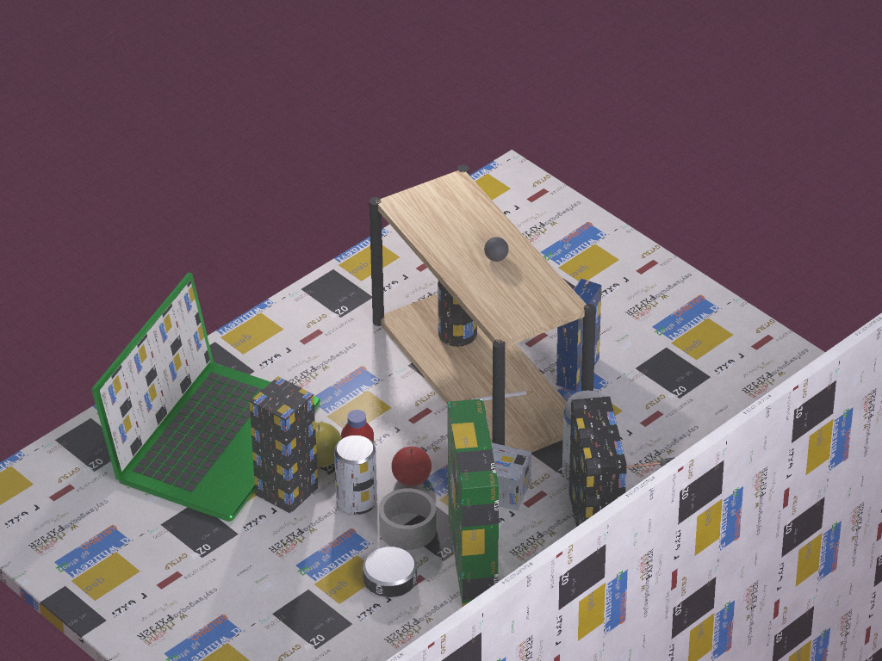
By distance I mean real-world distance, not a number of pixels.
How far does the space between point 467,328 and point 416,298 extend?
175 mm

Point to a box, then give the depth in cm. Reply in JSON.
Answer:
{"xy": [472, 498], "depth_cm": 502.4}

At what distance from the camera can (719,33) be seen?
288.09 inches

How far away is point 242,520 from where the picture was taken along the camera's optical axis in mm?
5329

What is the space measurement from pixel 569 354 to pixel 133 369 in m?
0.72

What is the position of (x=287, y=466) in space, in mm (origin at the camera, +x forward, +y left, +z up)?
(5268, 244, -217)

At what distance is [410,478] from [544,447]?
247 mm

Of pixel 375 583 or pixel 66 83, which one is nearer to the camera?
pixel 375 583

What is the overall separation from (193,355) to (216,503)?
306mm

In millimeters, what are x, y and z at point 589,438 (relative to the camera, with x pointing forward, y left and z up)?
(5161, -231, -168)

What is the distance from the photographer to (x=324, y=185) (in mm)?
6939

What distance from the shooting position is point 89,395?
6.47 metres

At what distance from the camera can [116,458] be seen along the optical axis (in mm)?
5364

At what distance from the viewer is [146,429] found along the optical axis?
17.821 feet

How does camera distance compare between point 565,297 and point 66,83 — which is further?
point 66,83

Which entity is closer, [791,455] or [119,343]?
[791,455]

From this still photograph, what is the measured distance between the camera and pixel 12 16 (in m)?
7.38

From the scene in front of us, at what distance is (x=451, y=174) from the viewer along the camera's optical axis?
5.55 m

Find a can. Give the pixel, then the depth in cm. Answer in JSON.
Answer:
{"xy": [389, 571], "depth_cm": 519.3}
